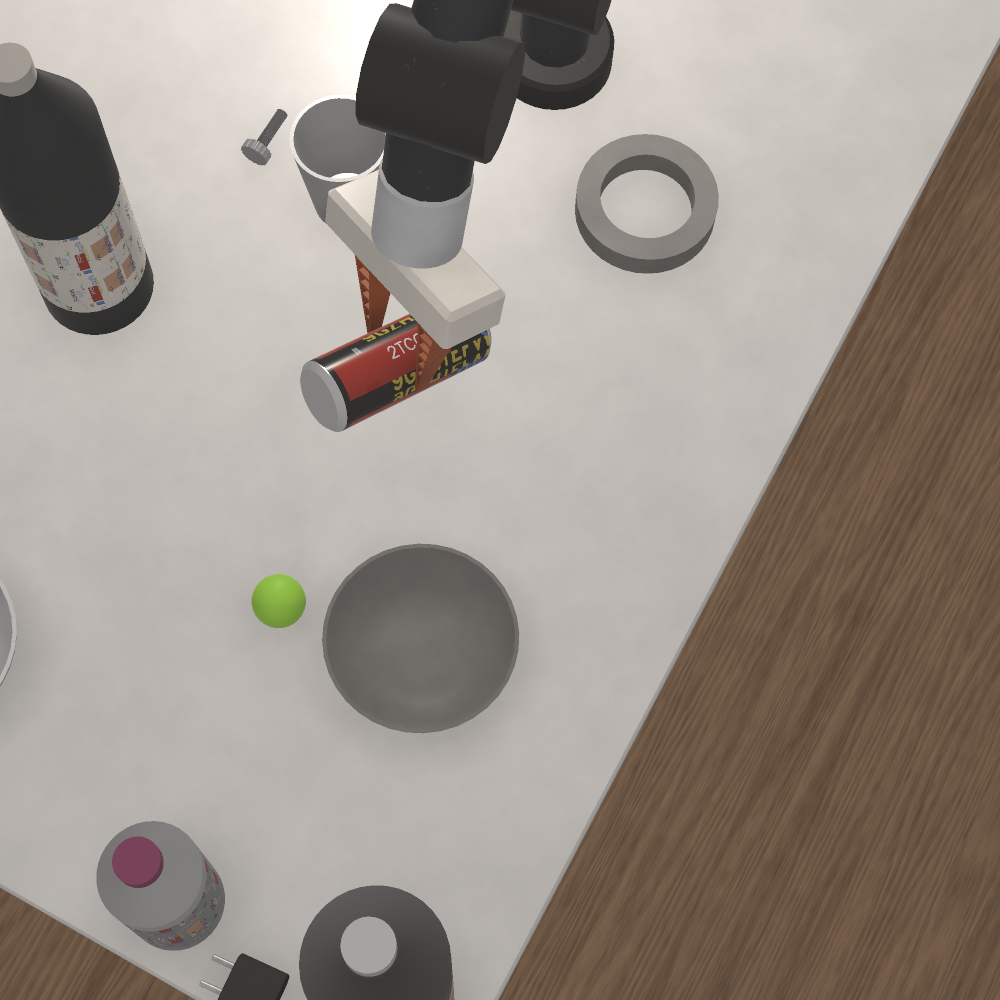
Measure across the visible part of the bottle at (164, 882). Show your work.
Real span ≈ 6.5 cm
Endpoints: (124, 923), (198, 849)
Span in the image = √((198 − 124)² + (923 − 849)²) = 105 px
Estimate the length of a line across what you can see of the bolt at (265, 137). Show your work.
Real span ≈ 5.1 cm
Endpoints: (250, 160), (283, 110)
Span in the image = √((283 − 250)² + (160 − 110)²) = 60 px
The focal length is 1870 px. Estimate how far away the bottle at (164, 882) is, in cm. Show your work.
Depth = focal length × real span / span in the image = 1870 × 6.5 / 105 = 115.8 cm
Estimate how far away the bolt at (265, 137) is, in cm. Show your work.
Depth = focal length × real span / span in the image = 1870 × 5.1 / 60 = 158.9 cm
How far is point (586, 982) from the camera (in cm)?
196.2
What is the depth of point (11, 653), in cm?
133.4
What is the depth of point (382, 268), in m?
1.22
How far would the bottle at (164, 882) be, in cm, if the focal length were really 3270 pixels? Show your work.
Depth = focal length × real span / span in the image = 3270 × 6.5 / 105 = 202.4 cm
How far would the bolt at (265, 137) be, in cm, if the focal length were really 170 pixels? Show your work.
Depth = focal length × real span / span in the image = 170 × 5.1 / 60 = 14.4 cm
